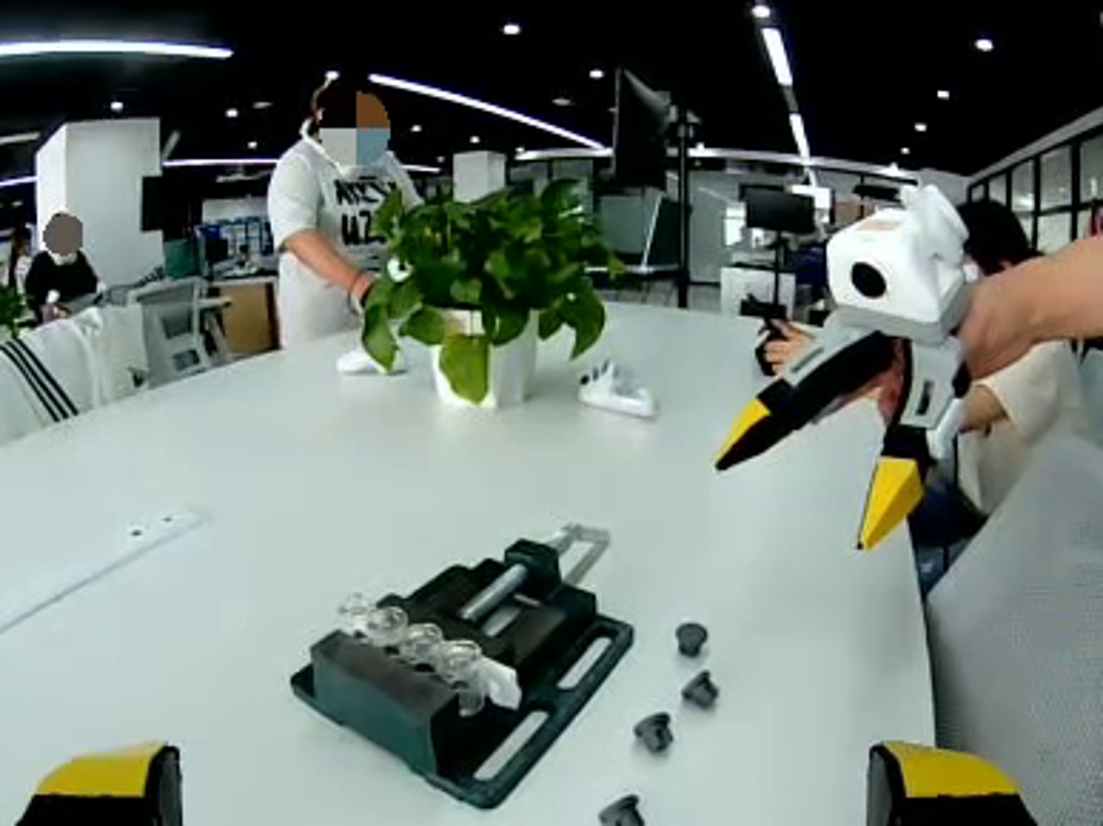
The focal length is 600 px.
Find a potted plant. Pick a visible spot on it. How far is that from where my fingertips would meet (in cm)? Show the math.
Where the fingertips would meet: at (528, 778), depth ≈ 11.6 cm
Potted plant: at (485, 277), depth ≈ 69.4 cm
Ahead = object depth - fingertip depth = 69.4 - 11.6 = 57.8 cm
Right of the fingertips ≈ -3.5 cm
Down from the fingertips ≈ -32.6 cm
Distance = √(ahead² + right² + down²) = √(57.8² + (-3.5)² + (-32.6)²) = 66.5 cm
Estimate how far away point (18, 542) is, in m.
0.445
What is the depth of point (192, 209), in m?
3.261
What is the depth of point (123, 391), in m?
0.961
